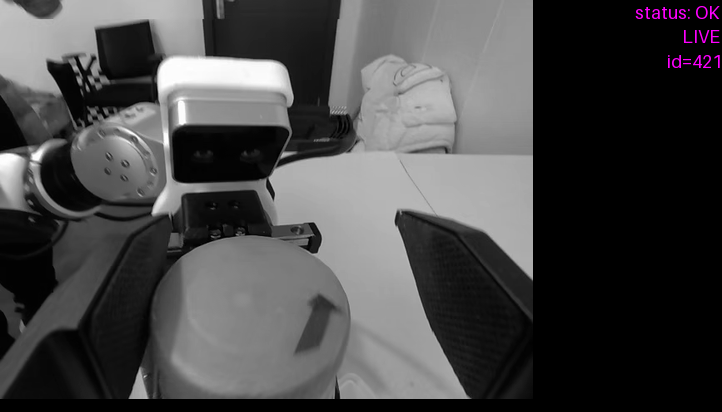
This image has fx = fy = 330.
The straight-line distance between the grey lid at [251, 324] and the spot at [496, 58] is 108.8 centimeters.
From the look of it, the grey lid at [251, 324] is 7.2 centimeters from the camera.
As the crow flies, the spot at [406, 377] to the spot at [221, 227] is 24.2 centimeters.
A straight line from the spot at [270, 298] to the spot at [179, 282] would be 2.4 centimeters long.
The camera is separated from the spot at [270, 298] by 7.8 centimeters.
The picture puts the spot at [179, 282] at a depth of 8.4 centimeters.
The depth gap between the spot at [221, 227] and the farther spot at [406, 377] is 13.9 centimeters.
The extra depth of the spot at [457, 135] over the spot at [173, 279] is 93.0 centimeters.
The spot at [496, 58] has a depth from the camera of 86.7 centimeters.
